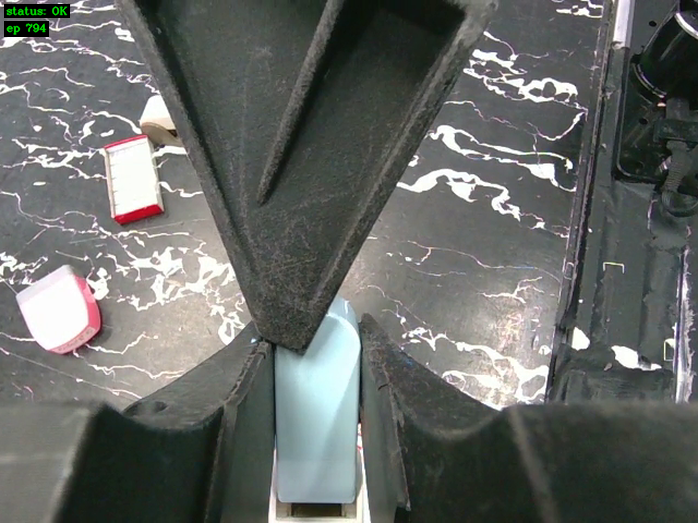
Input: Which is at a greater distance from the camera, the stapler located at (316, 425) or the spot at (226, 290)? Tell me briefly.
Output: It would be the spot at (226, 290).
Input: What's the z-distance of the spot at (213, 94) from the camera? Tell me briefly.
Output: Around 9.4 cm.
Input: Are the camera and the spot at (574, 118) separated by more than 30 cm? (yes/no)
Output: yes
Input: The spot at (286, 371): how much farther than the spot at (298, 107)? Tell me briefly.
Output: Something like 2.4 cm.
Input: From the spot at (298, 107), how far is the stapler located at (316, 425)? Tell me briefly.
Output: About 7.7 cm, straight-line.
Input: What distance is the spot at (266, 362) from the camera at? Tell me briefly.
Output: 10.8 cm, roughly.
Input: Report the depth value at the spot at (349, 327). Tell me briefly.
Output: Estimated at 11.6 cm.
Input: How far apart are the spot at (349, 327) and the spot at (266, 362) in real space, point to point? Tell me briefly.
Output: It comes to 2.2 cm.
